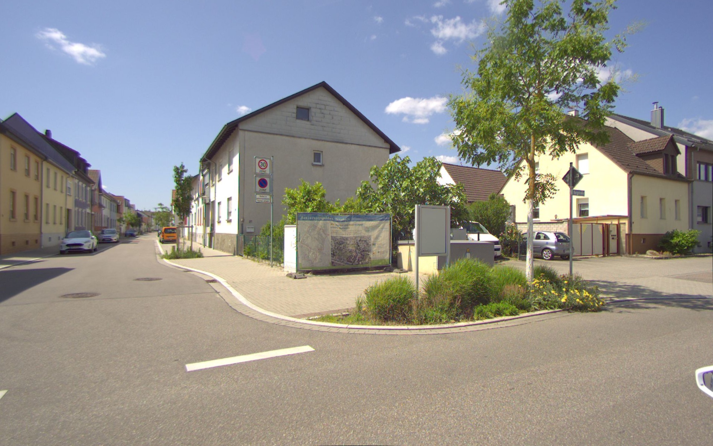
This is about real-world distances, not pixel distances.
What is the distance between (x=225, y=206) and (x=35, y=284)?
48.2 ft

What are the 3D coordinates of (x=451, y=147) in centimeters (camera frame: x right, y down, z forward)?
(267, -218, 1060)

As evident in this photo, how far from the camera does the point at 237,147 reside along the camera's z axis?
68.4ft

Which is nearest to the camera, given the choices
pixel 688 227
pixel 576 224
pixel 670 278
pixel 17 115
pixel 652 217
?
pixel 670 278

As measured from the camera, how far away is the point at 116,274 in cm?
1178

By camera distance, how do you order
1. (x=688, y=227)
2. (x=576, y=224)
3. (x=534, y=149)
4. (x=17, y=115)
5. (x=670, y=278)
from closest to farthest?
(x=534, y=149) → (x=670, y=278) → (x=576, y=224) → (x=688, y=227) → (x=17, y=115)

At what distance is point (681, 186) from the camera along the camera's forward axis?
90.4 feet

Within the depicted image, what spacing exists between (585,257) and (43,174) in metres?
38.9

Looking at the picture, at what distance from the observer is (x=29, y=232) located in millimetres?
25960

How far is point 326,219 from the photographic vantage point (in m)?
11.9

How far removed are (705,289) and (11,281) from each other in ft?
64.1

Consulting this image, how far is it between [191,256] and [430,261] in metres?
13.6

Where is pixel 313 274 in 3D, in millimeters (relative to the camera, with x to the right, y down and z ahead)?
(-1463, 1488, 11661)

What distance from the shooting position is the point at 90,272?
41.3ft

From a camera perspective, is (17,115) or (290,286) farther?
(17,115)

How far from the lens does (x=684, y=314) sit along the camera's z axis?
7.08 metres

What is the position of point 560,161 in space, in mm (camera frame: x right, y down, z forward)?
(14693, -4513, 26707)

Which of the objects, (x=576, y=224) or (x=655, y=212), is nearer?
(x=576, y=224)

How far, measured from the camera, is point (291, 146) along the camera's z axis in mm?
22314

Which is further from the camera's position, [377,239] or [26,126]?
[26,126]

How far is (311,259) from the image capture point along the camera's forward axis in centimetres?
1171

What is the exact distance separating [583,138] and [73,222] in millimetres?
48650

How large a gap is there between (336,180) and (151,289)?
15.6 m
